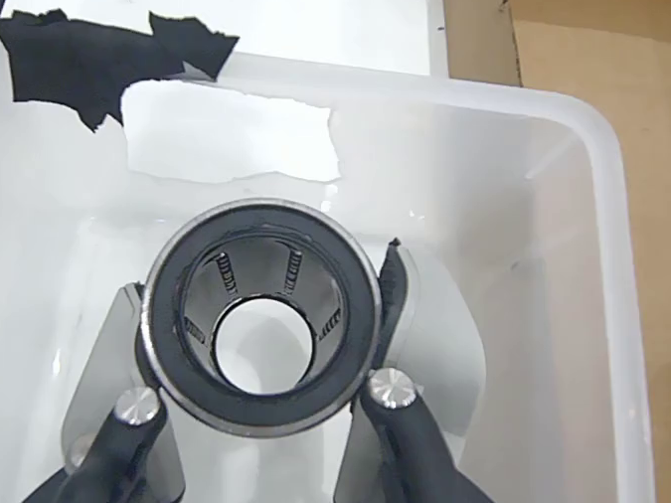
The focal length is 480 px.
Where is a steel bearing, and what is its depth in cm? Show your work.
Pixel: (257, 410)
Edges: (196, 418), (326, 217)
Span in pixels = sqrt((326 - 196)**2 + (418 - 217)**2) = 239 px
Actual span ~ 5.2 cm
Depth = focal length * actual span / span in pixels = 480 * 5.2 / 239 = 10.4 cm
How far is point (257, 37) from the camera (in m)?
0.26
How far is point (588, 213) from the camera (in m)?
0.13
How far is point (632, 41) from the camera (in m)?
0.27
